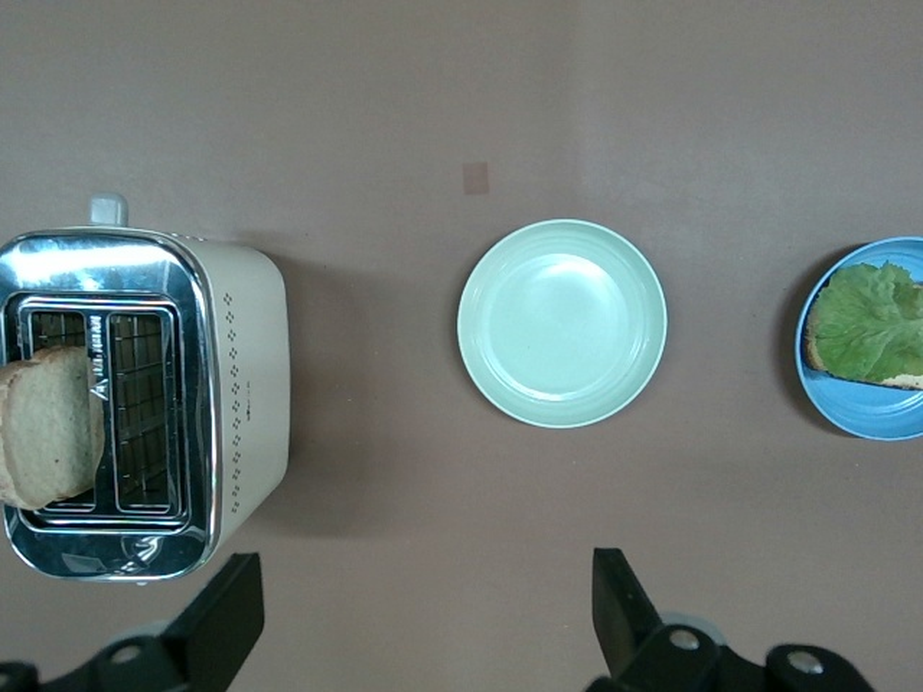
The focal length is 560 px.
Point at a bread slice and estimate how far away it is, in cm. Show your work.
Location: (52, 433)
Edge pixels: (51, 348), (51, 500)
Span in the image = 500 - 348 = 152 px
True span ≈ 10.2 cm
Depth = focal length × true span / span in the image = 560 × 10.2 / 152 = 37.6 cm
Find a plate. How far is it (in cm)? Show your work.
Location: (563, 309)
Edge pixels: (488, 398), (637, 249)
Span in the image = √((637 - 488)² + (398 - 249)²) = 211 px
True span ≈ 20.0 cm
Depth = focal length × true span / span in the image = 560 × 20.0 / 211 = 53.1 cm
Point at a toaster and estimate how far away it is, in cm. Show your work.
Location: (178, 316)
Edge pixels: (144, 231), (144, 581)
Span in the image = 581 - 231 = 350 px
True span ≈ 24.8 cm
Depth = focal length × true span / span in the image = 560 × 24.8 / 350 = 39.7 cm
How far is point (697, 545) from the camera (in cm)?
58.3
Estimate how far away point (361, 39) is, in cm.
52.3
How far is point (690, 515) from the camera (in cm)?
57.9
